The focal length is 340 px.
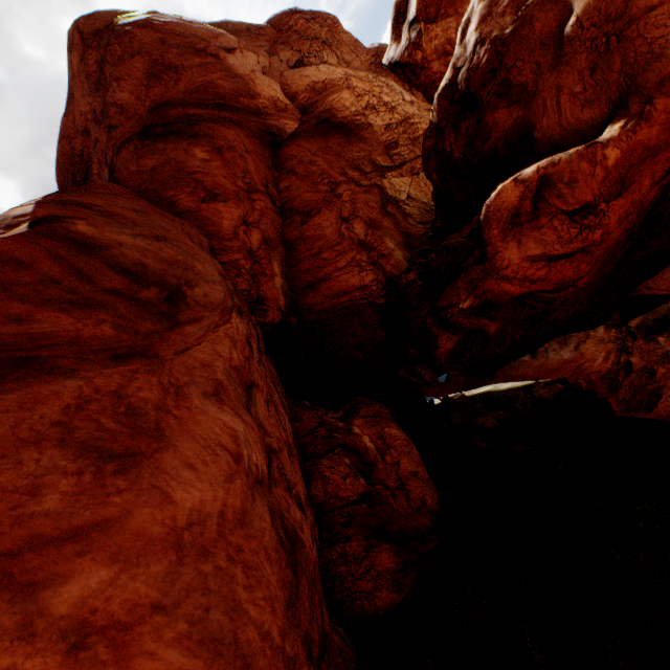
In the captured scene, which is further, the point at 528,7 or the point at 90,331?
the point at 528,7

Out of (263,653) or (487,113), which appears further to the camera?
(487,113)

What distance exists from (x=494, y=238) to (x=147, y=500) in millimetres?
10595

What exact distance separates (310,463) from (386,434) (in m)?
3.42

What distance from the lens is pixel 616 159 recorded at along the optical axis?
7.88 m

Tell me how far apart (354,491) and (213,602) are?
7.31 m

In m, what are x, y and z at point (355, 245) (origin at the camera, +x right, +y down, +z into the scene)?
(0.99, -4.33, 16.22)

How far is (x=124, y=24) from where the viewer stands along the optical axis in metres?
18.0

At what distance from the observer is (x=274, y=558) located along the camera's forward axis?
24.7 ft

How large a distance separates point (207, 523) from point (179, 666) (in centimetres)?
209

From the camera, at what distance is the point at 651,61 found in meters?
7.24

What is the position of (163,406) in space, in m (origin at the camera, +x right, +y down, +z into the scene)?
(-3.98, 1.67, 7.79)

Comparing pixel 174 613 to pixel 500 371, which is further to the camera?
pixel 500 371

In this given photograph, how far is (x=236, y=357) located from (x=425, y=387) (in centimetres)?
1142

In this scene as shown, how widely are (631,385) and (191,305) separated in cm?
1586

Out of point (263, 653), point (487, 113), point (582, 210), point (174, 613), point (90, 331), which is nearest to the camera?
point (174, 613)

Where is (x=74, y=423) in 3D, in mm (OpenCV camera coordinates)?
(-5139, 1747, 6617)

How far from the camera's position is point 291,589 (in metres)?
7.57

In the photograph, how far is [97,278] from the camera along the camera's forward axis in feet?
28.3

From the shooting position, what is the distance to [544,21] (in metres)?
8.97

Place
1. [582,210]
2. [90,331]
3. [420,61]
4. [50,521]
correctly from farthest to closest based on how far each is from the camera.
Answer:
[420,61] → [582,210] → [90,331] → [50,521]

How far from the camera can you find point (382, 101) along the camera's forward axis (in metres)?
18.8

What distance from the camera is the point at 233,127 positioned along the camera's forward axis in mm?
15375
